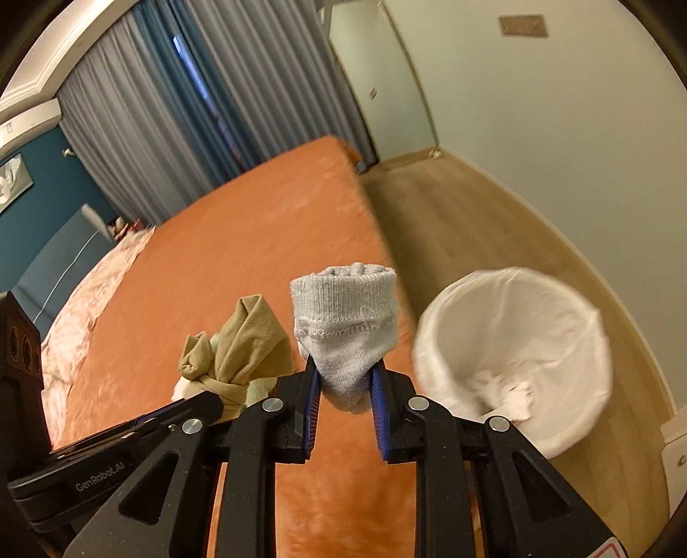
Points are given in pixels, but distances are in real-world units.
* **distance point (271,179) to point (324,501):** 46 inches
* **3D dist the white bag seen at (515,343) to the white sock seen at (345,313):** 17 inches
* **depth excess of the white bag seen at (515,343) over the white sock seen at (345,313):** 11 inches
* **point (324,501) observed depth:** 9 inches
* **distance from camera to point (385,189):** 66 inches
